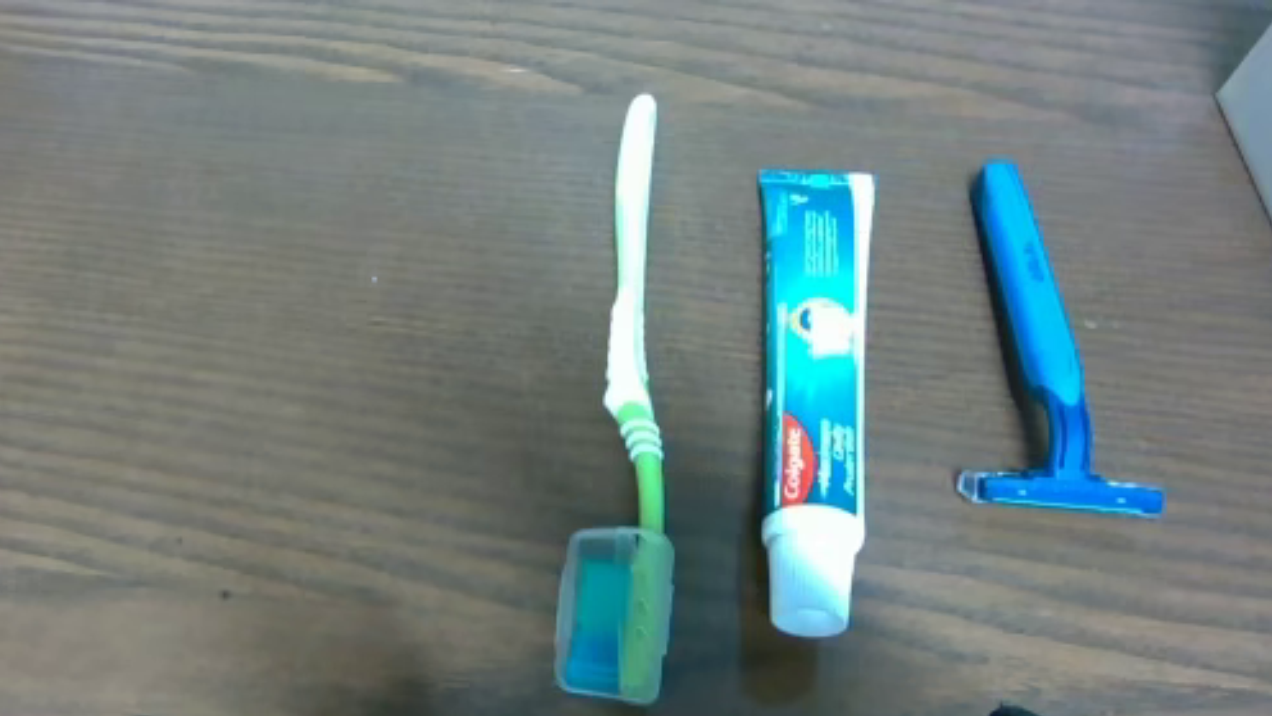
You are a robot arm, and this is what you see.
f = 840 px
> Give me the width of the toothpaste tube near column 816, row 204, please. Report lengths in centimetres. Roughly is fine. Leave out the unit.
2
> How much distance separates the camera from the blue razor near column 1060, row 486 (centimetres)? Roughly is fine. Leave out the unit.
19
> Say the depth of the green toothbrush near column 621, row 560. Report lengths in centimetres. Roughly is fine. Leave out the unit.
18
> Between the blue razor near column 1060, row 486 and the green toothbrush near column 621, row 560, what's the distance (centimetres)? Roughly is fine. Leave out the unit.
11
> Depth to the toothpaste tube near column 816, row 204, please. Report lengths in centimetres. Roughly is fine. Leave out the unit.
23
